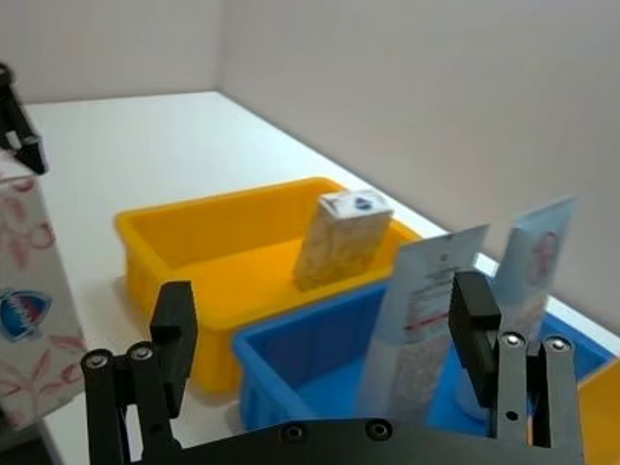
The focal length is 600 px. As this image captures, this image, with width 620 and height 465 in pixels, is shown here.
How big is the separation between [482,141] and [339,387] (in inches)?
13.51

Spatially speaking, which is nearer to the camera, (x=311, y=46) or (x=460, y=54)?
(x=460, y=54)

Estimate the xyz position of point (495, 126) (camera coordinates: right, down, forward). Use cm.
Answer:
(20.0, -11.5, 64.9)

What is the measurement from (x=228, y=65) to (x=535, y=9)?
57.1cm

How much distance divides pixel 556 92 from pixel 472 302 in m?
0.483

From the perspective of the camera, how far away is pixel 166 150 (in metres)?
0.830

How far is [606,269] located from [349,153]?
373 millimetres

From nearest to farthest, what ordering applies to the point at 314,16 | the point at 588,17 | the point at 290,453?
the point at 290,453
the point at 588,17
the point at 314,16

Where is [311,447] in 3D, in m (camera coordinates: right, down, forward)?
(0.000, 0.041, 0.115)

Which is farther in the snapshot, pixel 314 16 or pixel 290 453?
pixel 314 16

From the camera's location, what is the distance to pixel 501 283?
15.39 inches

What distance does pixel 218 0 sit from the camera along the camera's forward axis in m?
1.006

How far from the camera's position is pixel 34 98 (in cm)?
91.1

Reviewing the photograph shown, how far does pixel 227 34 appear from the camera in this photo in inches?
39.45

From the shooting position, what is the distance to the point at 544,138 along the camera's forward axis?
0.608 metres

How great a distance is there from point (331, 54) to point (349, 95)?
0.063 metres

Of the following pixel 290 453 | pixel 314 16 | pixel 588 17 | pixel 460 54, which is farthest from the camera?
pixel 314 16

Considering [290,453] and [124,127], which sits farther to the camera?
[124,127]

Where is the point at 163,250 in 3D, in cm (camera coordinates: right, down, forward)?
(-13.2, 1.6, 53.8)

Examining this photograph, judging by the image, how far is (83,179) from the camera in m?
0.719

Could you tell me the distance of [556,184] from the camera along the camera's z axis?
0.611 meters

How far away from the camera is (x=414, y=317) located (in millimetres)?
335

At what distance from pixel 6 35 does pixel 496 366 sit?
90.0 centimetres
